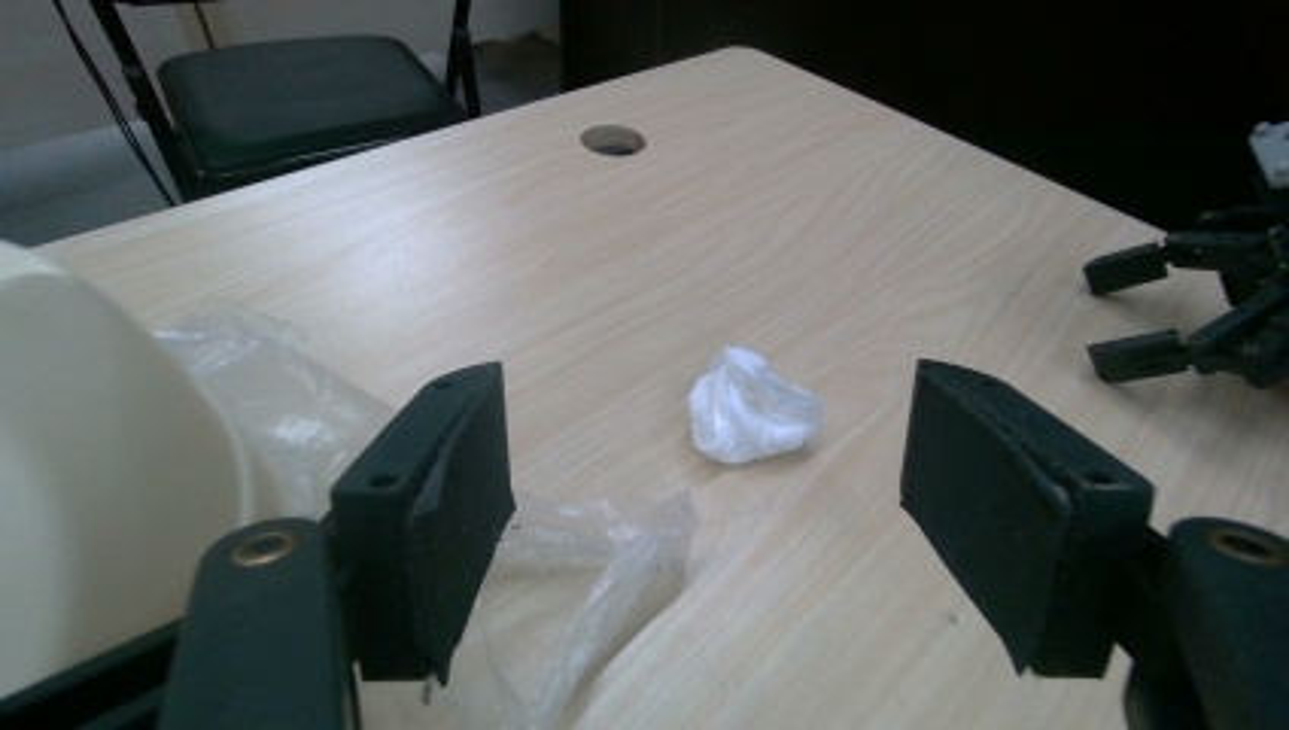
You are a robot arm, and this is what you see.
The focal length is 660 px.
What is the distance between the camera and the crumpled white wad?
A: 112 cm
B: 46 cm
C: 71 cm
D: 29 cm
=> D
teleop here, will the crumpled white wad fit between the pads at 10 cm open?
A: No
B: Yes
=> B
